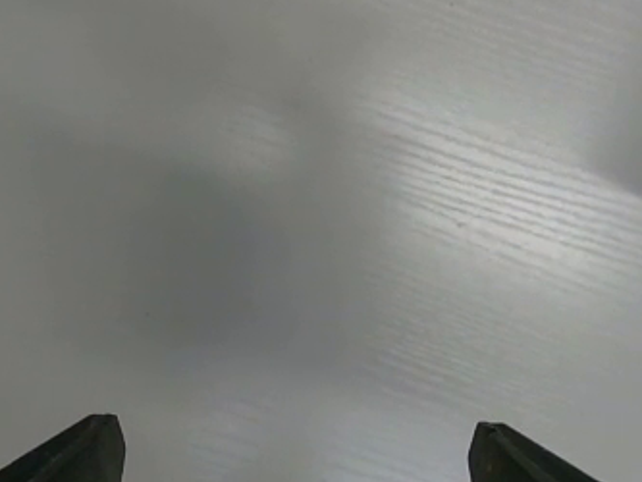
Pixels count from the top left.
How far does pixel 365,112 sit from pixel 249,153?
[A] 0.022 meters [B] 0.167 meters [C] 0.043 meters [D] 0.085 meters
C

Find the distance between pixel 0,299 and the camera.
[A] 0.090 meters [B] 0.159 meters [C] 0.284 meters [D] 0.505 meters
C

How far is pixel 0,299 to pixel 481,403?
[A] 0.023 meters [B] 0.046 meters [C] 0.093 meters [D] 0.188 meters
D

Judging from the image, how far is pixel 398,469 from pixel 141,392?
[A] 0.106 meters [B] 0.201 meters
A

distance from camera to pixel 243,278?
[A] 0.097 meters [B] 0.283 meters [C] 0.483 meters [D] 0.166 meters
B

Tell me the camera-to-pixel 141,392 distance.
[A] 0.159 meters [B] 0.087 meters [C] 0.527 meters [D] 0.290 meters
D

